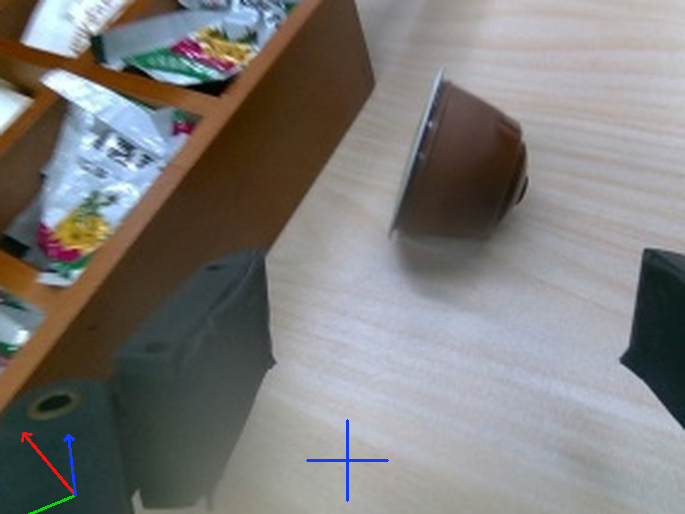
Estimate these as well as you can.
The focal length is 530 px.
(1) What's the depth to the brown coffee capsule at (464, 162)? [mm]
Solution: roughly 141 mm
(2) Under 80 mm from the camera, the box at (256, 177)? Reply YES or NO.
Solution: NO
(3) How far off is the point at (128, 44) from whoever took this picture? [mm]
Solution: roughly 186 mm
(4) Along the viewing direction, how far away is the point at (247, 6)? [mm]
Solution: roughly 185 mm
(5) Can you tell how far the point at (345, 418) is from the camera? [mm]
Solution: roughly 152 mm
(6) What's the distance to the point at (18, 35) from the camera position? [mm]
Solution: roughly 217 mm
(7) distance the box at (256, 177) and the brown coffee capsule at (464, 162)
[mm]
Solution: roughly 66 mm
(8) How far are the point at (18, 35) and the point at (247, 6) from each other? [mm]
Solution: roughly 98 mm
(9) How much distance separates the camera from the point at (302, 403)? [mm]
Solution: roughly 158 mm
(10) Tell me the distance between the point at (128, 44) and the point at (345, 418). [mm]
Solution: roughly 144 mm
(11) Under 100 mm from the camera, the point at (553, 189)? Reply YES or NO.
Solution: NO
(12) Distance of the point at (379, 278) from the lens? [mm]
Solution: roughly 171 mm
